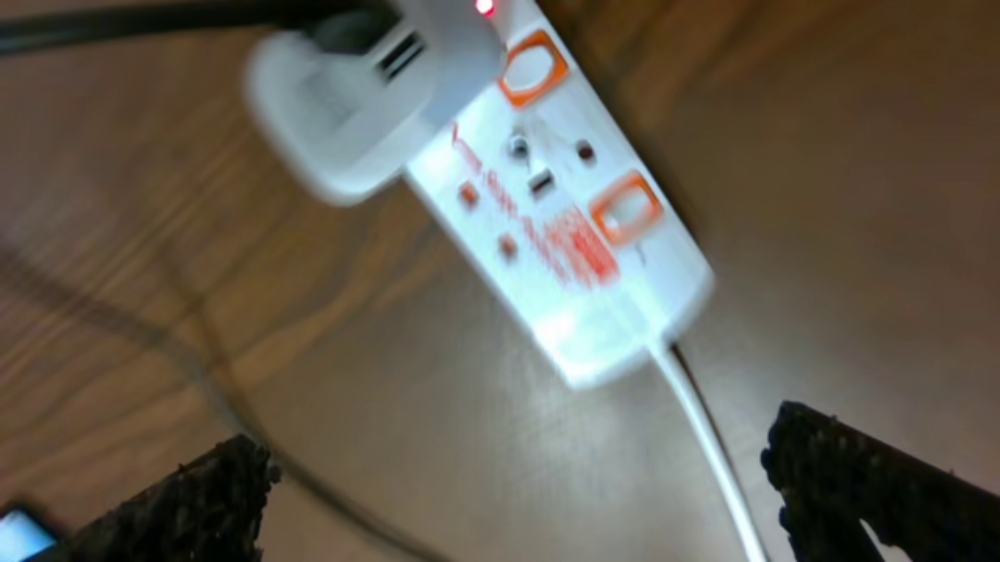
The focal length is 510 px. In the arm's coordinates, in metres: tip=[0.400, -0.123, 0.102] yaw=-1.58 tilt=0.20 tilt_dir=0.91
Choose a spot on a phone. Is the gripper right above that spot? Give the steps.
Phone: at (28, 536)
Where the gripper would land: (536, 300)
Error right in the picture ≈ -0.300 m
Error up in the picture ≈ -0.177 m
Picture right, in the arm's axes = (cos(yaw), sin(yaw)) = (cos(-1.58), sin(-1.58)) = (-0.009, -1.000)
Picture up, in the arm's axes = (-sin(yaw), cos(yaw)) = (1.000, -0.009)
Move = error right · picture right + error up · picture up = -0.300 · (-0.009, -1.000) + (-0.177) · (1.000, -0.009) = (-0.174, 0.302) m
New position = tip + move = (0.400, -0.123) + (-0.174, 0.302) = (0.226, 0.179) m
Distance to move = √((-0.174)² + 0.302²) = 0.349 m
Lined up (within 0.02 m)? 0.349 ≥ 0.02, so no
